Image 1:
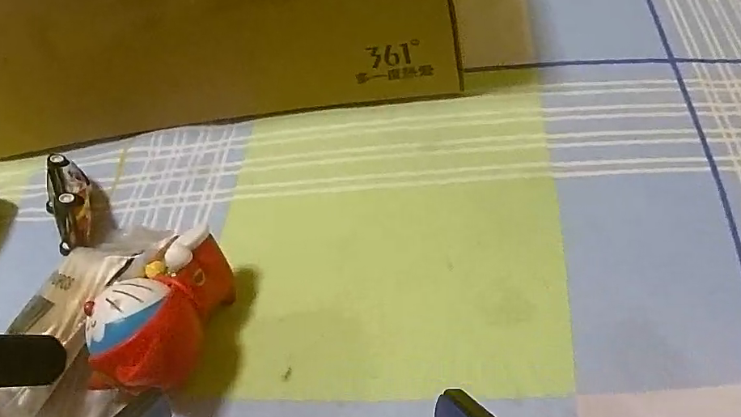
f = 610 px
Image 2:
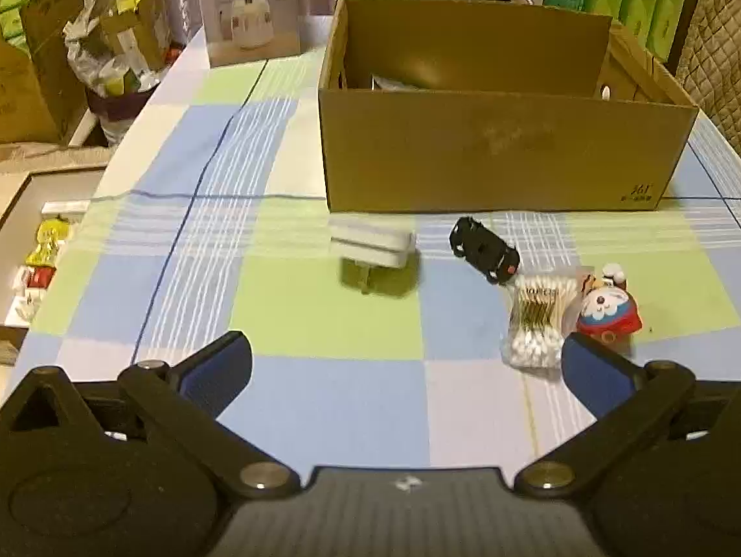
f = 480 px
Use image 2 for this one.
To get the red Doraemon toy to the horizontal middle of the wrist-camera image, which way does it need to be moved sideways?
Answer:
Left
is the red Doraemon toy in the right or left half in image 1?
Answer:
Left
